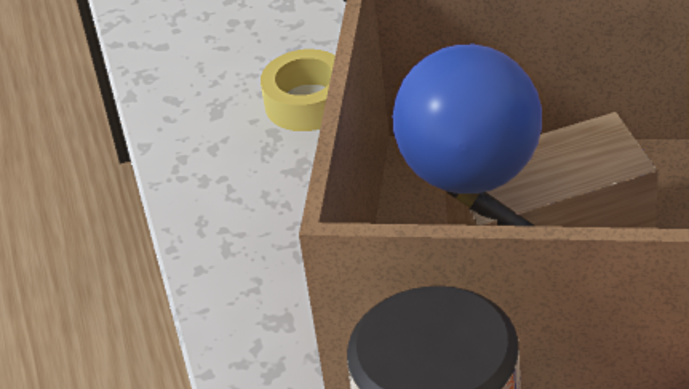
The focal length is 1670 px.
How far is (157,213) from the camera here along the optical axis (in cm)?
88.1

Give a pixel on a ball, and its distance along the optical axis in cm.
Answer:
(467,119), 71.2 cm

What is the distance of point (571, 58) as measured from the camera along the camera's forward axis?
0.85 metres

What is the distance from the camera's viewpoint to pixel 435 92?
0.72 meters

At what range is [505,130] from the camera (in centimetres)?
71.6

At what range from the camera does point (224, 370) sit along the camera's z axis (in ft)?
2.62

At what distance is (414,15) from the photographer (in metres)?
0.84

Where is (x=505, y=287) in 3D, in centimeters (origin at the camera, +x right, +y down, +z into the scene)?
(6.7, 3.9, 69.3)

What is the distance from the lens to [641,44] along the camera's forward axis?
838mm

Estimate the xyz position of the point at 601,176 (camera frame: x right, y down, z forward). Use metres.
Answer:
(0.121, -0.008, 0.779)

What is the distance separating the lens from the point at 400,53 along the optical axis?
2.829 feet
